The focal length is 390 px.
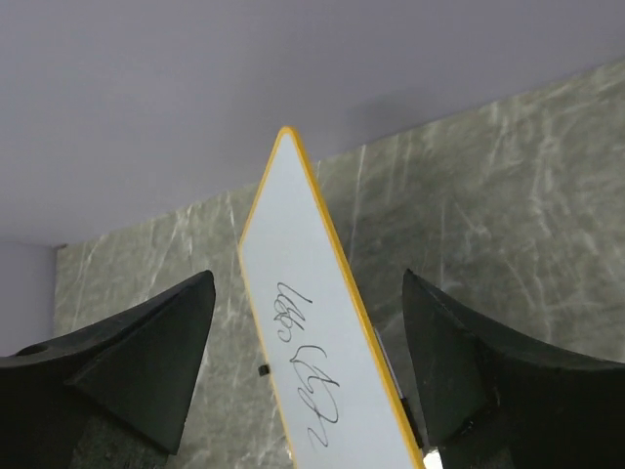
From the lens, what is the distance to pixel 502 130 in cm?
42.3

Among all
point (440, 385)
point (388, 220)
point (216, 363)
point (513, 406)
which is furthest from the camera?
point (216, 363)

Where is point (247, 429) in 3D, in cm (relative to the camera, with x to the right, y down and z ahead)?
(-10.2, 27.7, 53.7)

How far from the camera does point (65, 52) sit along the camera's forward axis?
0.309m

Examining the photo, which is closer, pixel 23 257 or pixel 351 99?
pixel 351 99

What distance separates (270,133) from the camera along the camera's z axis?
0.466m

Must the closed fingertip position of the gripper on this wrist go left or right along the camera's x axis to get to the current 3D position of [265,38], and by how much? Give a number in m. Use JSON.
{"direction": "left", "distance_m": 0.040}

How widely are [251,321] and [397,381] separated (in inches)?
9.00

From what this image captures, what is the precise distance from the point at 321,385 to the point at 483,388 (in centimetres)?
30.3

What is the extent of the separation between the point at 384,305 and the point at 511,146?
22.9 centimetres

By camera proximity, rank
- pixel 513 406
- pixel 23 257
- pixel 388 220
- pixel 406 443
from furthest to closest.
pixel 23 257 > pixel 388 220 > pixel 406 443 > pixel 513 406

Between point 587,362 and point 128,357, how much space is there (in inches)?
3.58

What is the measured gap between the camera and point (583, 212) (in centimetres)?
37.3

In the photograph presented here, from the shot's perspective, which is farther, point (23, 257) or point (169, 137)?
point (23, 257)

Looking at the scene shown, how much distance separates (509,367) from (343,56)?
33.3 centimetres

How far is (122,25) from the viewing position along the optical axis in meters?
0.288

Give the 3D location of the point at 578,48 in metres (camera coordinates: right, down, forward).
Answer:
(0.244, -0.173, 0.357)

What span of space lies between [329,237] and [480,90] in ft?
0.841

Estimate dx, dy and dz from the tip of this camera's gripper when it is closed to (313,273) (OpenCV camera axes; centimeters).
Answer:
(0.0, 1.7, 18.5)

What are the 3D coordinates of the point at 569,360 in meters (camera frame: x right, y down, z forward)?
(0.044, 0.023, 0.067)

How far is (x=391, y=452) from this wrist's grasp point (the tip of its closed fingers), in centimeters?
18.1

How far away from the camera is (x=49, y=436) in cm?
6.2

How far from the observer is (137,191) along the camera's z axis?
605mm

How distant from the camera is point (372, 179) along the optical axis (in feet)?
1.625

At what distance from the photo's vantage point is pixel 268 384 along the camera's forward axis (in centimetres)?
53.1

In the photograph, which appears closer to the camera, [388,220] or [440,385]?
[440,385]

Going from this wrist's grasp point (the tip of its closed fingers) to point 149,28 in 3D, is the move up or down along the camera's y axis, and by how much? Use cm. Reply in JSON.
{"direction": "up", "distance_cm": 17.5}
